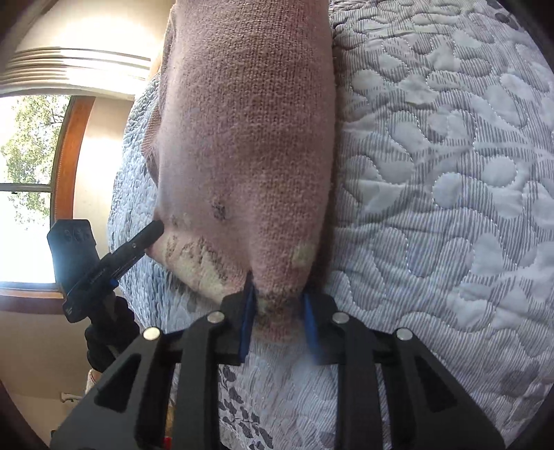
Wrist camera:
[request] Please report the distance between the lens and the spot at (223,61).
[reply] about 9 centimeters
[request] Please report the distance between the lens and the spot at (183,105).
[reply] about 12 centimeters
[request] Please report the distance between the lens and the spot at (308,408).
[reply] about 11 centimeters
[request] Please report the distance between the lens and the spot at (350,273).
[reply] about 11 centimeters
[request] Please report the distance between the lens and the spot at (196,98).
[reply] about 11 centimeters
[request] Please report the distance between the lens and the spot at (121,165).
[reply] about 56 centimeters
